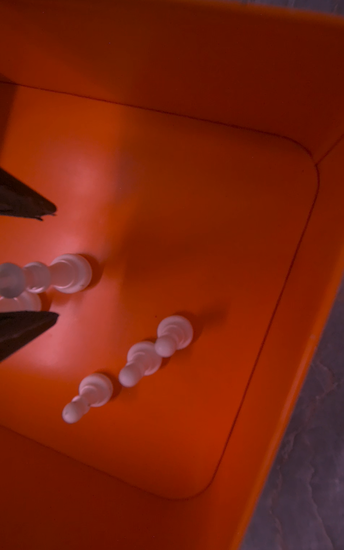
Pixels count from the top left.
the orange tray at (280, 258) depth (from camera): 10 cm.
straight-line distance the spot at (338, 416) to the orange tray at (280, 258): 8 cm.
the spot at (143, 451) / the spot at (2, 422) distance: 8 cm.
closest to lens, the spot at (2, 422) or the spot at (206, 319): The spot at (206, 319).
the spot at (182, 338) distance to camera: 11 cm.
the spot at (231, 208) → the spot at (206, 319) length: 5 cm.
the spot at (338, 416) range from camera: 11 cm.
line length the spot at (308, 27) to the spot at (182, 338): 10 cm.
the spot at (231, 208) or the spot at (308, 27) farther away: The spot at (231, 208).
